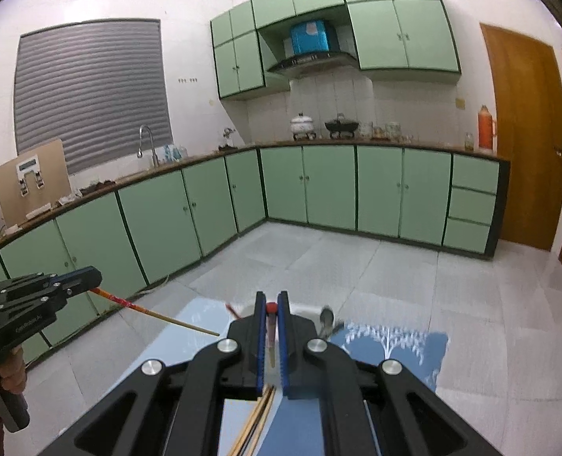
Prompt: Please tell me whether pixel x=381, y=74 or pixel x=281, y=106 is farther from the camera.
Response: It's pixel x=281, y=106.

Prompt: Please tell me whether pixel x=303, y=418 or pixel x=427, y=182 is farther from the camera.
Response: It's pixel x=427, y=182.

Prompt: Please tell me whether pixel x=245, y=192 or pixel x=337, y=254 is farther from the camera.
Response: It's pixel x=245, y=192.

